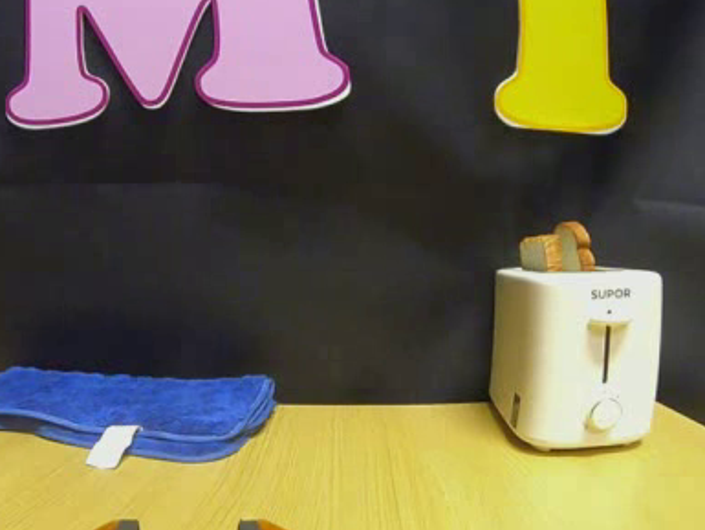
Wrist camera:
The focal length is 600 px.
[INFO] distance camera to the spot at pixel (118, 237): 60.0 cm
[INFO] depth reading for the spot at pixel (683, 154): 56.8 cm
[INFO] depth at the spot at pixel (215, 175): 58.7 cm
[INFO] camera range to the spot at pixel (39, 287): 60.9 cm
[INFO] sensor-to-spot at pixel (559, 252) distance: 49.5 cm
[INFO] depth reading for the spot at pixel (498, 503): 36.7 cm
